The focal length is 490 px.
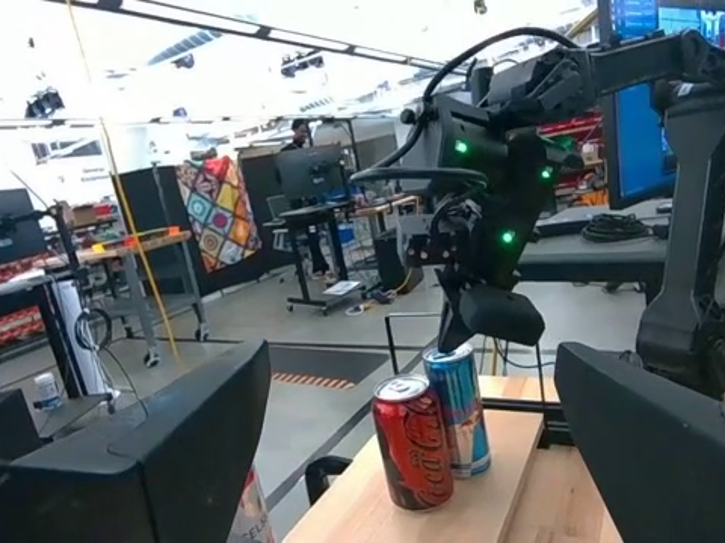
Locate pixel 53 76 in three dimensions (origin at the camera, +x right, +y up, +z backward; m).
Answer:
(-3.216, 2.035, -5.110)

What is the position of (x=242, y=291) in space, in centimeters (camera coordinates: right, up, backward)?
(-146.4, -25.1, -599.5)

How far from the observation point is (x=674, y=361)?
1.685ft

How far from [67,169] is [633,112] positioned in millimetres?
5981

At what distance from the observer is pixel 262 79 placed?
19.225 ft

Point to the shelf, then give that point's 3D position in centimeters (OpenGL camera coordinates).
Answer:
[509, 483], at (15.0, -21.6, -49.1)

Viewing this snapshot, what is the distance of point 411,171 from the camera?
372mm

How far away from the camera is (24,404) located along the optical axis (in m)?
2.243

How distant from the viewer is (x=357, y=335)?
3808 millimetres

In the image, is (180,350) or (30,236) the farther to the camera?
(180,350)

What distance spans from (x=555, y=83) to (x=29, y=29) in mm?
6187

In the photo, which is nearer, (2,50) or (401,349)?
(401,349)

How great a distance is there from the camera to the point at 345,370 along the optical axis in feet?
10.495

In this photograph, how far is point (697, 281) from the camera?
1.659 feet

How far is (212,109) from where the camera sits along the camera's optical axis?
5.686 meters

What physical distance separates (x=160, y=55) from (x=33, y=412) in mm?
3907

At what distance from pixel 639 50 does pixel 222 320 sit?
16.044 feet

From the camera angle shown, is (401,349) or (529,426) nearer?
(529,426)
